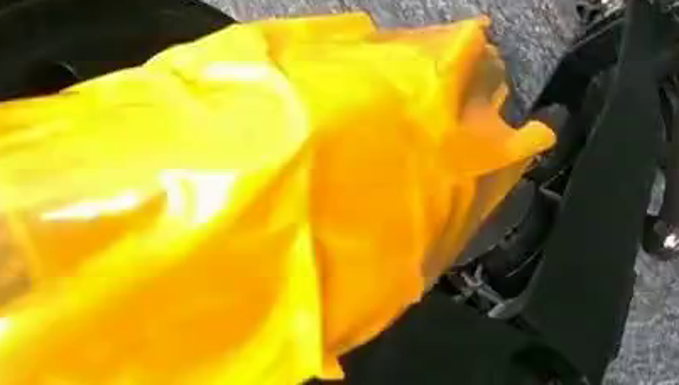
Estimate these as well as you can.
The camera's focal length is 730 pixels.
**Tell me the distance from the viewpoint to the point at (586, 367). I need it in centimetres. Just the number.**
31.0

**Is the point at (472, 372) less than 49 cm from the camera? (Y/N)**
Y

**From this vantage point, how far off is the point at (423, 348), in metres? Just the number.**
0.251

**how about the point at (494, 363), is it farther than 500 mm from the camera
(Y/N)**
N

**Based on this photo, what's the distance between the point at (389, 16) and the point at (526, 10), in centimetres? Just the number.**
15.2

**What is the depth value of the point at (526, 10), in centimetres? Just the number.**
65.1

